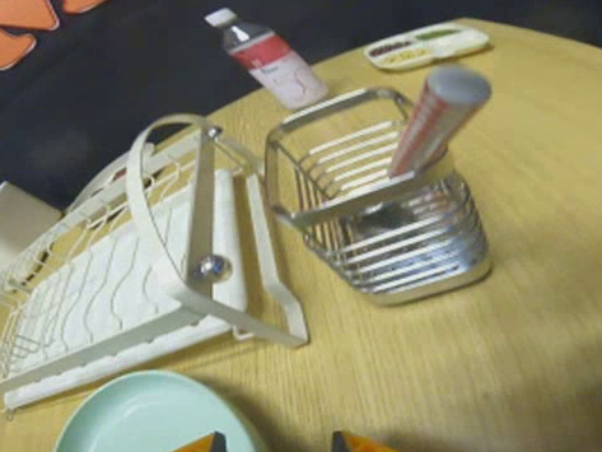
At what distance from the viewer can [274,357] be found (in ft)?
0.796

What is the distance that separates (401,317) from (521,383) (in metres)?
0.078

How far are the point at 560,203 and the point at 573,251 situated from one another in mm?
39

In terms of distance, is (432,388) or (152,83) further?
(152,83)

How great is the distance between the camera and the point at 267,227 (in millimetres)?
313

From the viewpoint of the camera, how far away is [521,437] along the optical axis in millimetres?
142

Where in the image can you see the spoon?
(441, 120)

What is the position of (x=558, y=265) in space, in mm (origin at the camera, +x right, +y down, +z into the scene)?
(135, 17, 189)

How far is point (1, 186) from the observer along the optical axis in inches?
24.42

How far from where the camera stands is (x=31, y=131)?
0.702 m

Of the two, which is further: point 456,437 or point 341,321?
point 341,321

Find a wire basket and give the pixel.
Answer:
[396, 232]

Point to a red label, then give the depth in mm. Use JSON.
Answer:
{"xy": [266, 55], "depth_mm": 416}

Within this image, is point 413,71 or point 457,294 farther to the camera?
point 413,71

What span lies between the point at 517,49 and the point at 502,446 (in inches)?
15.37

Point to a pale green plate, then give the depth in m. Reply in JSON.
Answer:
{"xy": [141, 438], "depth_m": 0.233}

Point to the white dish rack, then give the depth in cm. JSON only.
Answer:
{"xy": [110, 289], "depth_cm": 38.5}

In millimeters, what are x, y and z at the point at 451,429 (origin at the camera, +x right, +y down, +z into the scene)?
(72, 102, 160)

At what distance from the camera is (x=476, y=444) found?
0.150m

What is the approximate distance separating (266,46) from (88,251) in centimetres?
34.9

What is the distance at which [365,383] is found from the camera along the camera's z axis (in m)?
0.200

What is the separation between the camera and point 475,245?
197 millimetres
